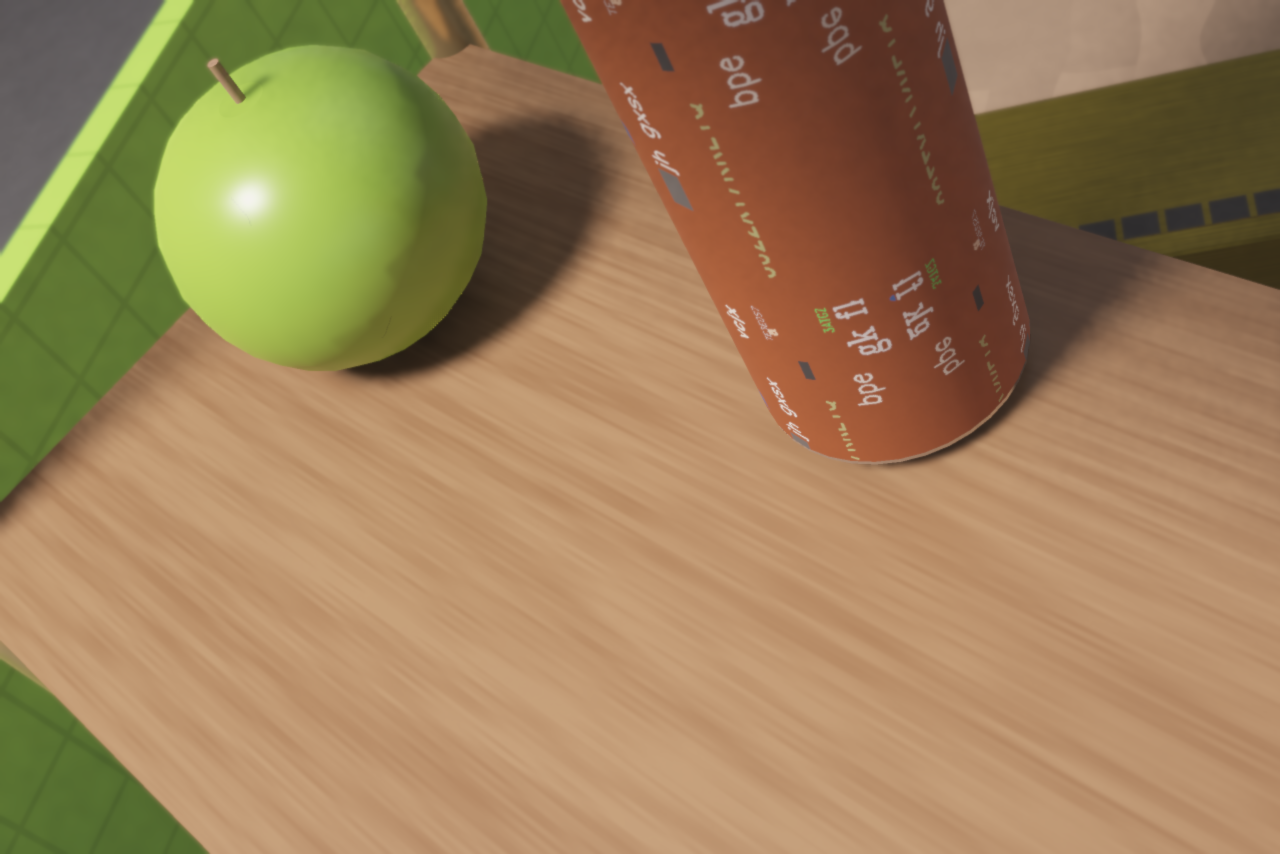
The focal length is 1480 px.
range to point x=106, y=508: 35.5 centimetres
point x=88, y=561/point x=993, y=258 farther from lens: Point x=88, y=561
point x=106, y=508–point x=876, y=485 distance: 18.9 centimetres
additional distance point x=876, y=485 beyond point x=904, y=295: 3.6 centimetres
